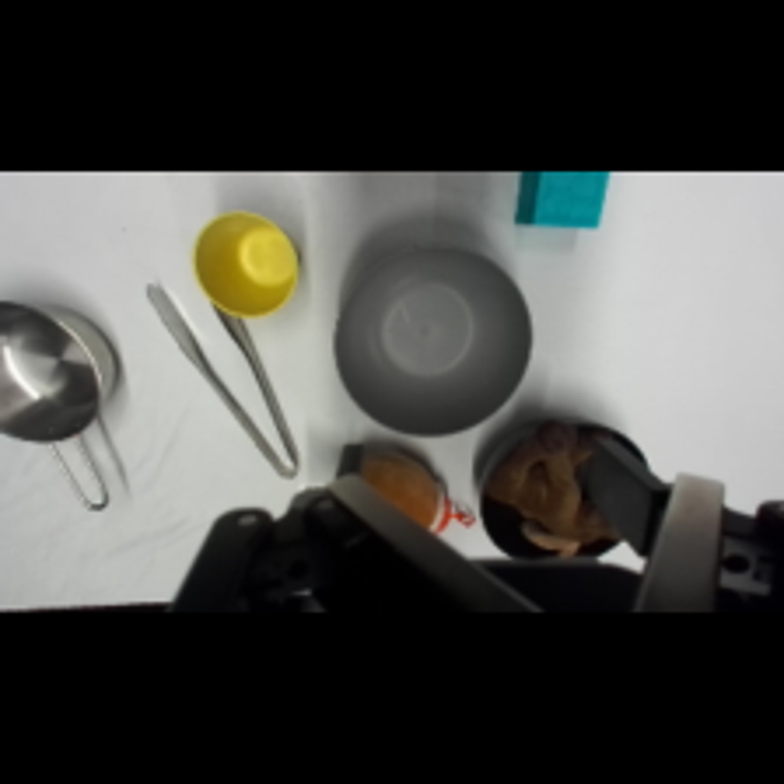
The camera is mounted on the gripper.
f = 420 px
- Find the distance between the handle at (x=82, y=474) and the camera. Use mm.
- The handle at (x=82, y=474) sits about 469 mm away.
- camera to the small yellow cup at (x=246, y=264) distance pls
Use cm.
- Looks like 39.4 cm.
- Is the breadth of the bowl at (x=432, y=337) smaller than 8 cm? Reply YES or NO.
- NO
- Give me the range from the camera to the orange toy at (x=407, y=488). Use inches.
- Maybe 16.5 in.
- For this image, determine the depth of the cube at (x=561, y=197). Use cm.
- It's about 33.9 cm away.
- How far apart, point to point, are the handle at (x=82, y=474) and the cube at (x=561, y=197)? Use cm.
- 55.4 cm
